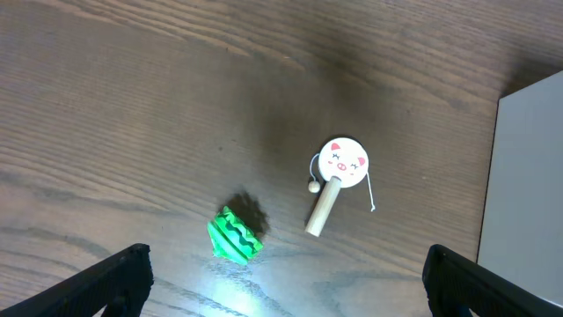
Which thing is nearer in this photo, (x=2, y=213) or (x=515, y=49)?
(x=2, y=213)

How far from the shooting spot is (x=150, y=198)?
11.41 inches

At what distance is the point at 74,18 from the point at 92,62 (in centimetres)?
6.0

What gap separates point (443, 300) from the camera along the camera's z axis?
0.288 feet

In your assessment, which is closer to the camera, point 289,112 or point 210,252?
point 210,252

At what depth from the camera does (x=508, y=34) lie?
31.9 cm

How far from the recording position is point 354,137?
11.85 inches

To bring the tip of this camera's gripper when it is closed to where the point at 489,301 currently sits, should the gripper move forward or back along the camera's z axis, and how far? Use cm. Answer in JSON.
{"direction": "back", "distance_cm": 2.8}

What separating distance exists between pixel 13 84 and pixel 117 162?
5.78 inches

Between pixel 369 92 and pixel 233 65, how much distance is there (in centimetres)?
15.1

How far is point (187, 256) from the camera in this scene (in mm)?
282

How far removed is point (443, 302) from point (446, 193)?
0.782 ft

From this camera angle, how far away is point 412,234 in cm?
28.8

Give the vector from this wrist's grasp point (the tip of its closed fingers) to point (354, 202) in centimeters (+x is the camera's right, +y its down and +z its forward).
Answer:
(7.4, 1.0, 19.6)

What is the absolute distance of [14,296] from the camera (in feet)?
0.904

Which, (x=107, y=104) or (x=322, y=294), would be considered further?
(x=107, y=104)

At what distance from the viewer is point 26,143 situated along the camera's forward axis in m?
0.296

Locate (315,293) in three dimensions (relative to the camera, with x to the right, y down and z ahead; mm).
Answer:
(31, 132, 279)

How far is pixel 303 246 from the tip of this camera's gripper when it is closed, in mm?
198

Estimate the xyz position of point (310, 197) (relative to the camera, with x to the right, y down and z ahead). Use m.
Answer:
(0.028, 0.039, 0.292)

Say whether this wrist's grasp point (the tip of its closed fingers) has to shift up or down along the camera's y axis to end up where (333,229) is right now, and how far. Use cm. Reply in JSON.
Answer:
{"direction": "down", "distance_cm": 3.7}

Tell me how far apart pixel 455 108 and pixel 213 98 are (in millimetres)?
261

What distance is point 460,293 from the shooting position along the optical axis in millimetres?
79

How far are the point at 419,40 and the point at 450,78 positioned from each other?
0.055 m

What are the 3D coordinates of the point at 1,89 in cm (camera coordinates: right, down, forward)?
(-30.4, -7.5, 30.5)
